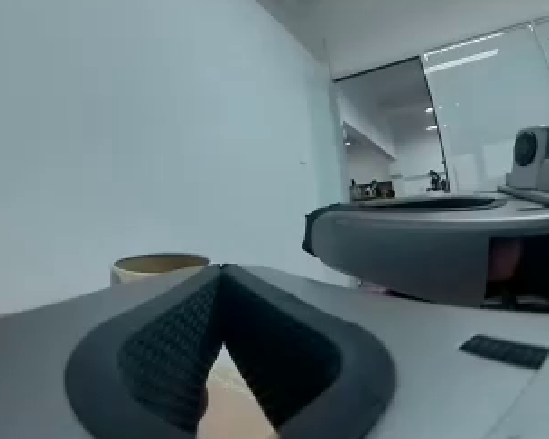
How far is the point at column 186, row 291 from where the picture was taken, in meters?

about 0.096m

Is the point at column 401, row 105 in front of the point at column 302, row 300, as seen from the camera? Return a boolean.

false

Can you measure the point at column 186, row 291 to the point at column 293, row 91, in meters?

about 2.014m

